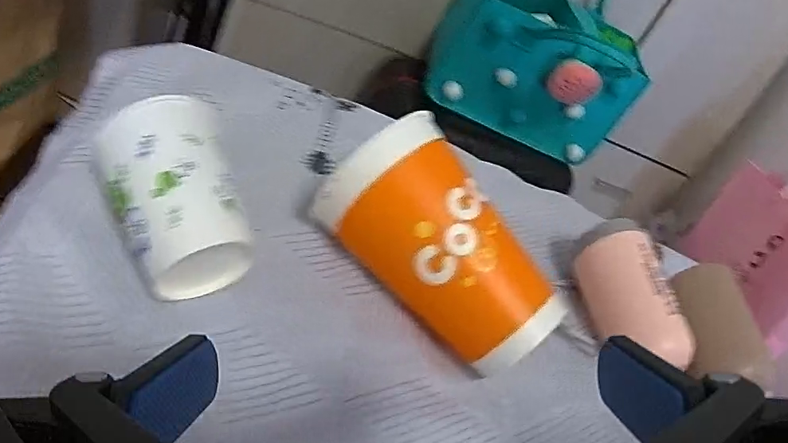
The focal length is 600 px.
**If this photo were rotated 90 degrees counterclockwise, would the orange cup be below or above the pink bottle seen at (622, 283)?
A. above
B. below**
B

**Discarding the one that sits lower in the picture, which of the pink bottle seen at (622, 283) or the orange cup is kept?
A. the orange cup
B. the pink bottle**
A

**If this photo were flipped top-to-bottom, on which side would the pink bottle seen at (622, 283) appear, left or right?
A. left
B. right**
B

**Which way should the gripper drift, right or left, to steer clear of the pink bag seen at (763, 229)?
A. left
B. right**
A

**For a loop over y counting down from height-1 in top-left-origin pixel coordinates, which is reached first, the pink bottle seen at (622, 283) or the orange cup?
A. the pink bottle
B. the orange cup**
A

